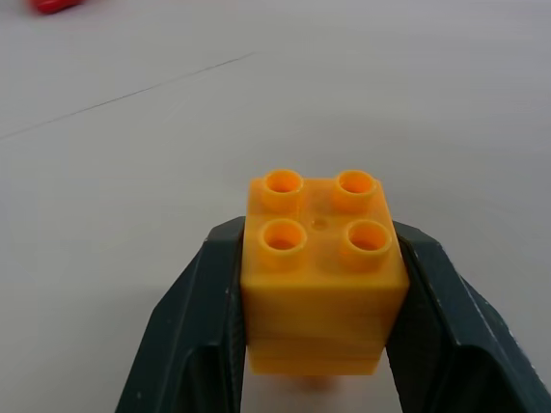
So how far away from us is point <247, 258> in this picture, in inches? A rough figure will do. 3 in, roughly.
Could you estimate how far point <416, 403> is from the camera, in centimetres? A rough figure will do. 7 cm.
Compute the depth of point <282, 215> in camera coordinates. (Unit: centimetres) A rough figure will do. The camera is 8 cm from point <282, 215>.
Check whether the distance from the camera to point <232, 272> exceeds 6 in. Nope
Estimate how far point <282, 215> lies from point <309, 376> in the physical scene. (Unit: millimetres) approx 39 mm
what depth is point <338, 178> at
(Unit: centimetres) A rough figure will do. 8 cm or so.
